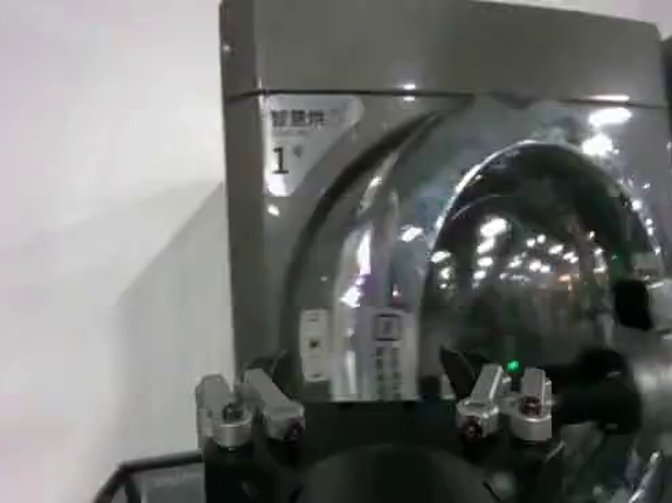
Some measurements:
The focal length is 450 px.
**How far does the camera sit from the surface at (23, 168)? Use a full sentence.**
The camera's distance to the surface at (23, 168) comes out to 121.6 cm.

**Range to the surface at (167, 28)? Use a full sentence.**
The surface at (167, 28) has a depth from the camera of 132.4 cm.

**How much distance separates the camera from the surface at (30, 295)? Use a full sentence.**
From the viewpoint of this photo, the surface at (30, 295) is 119.1 cm away.

